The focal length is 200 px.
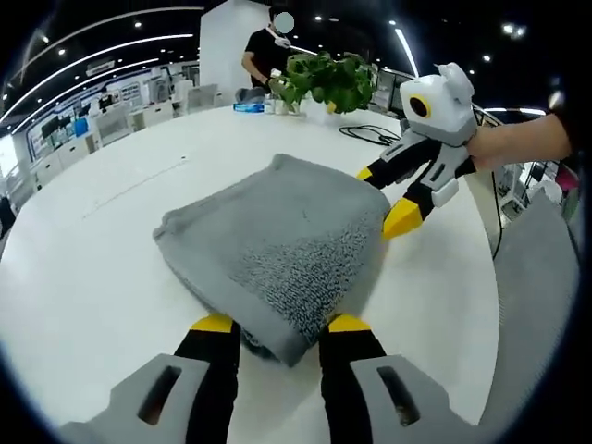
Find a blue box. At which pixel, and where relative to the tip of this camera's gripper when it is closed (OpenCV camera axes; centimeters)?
(248,106), offset (-16.9, -56.4, 61.0)

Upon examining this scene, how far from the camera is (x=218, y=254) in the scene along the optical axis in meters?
0.127

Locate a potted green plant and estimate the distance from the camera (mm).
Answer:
[328,81], 507 mm

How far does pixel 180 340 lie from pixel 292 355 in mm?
91

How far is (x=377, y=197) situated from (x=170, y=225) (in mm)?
194

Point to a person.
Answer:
(268, 51)

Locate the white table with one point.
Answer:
(92, 268)

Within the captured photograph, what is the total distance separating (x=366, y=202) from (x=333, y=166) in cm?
20.0

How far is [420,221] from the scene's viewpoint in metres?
0.147

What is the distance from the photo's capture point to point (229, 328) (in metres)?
0.086

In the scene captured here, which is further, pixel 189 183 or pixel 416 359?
pixel 189 183

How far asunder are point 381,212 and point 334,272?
0.089m

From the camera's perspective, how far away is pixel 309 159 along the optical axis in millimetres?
357

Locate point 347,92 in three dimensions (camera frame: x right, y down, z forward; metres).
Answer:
(0.191, -0.424, 0.502)

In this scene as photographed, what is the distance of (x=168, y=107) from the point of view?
182.8cm

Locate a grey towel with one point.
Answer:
[277,245]

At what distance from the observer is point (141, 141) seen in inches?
18.72

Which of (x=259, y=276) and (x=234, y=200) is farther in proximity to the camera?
(x=234, y=200)

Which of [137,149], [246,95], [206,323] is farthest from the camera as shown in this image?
[246,95]

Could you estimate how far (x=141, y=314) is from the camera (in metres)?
0.118

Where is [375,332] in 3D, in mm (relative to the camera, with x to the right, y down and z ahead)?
(68, 84, 124)

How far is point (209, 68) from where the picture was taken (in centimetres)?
241.9

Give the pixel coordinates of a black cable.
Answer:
(370, 134)
